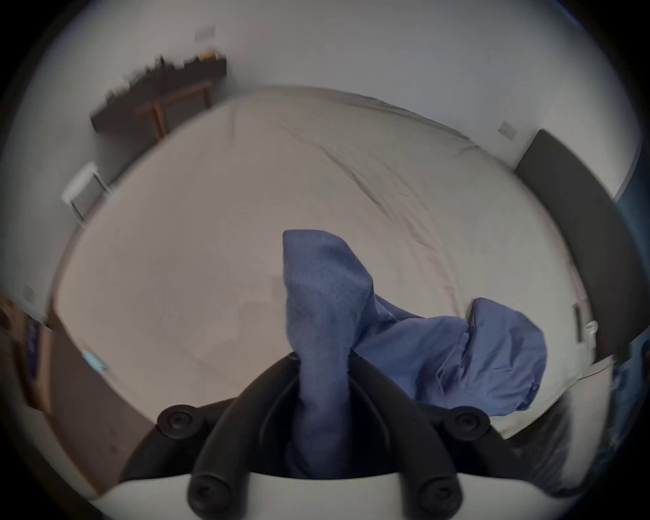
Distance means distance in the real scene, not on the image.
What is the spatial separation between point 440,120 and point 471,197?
94.5 cm

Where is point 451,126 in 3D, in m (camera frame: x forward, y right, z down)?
(0.902, 0.851, -0.910)

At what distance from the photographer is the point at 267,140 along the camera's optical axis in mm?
425

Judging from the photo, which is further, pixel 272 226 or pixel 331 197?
pixel 331 197

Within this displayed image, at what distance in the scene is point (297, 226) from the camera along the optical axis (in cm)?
28.7

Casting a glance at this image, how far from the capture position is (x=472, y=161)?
0.622 metres

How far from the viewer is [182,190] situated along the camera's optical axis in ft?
1.002

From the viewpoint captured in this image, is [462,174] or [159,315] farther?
[462,174]

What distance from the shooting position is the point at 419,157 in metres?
0.493

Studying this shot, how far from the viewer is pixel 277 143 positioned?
0.420 meters

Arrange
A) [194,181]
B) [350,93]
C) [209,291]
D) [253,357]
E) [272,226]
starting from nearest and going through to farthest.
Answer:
[253,357] < [209,291] < [272,226] < [194,181] < [350,93]

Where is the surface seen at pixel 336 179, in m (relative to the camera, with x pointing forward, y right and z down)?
(0.361, 0.023, -0.162)

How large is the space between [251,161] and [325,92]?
2.911 feet

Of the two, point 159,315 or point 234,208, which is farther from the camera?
point 234,208

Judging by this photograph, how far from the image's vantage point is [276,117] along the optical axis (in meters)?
0.526

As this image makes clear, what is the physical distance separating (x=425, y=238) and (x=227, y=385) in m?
0.366

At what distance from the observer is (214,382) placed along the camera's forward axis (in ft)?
0.542

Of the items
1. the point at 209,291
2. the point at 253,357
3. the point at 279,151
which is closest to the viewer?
the point at 253,357

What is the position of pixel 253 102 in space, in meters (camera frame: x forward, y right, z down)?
(0.632, -0.324, -0.711)

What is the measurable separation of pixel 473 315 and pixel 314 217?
0.296 metres

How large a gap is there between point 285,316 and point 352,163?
36.6 centimetres

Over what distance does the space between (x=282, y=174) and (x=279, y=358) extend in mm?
322

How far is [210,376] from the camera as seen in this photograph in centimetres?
16.7
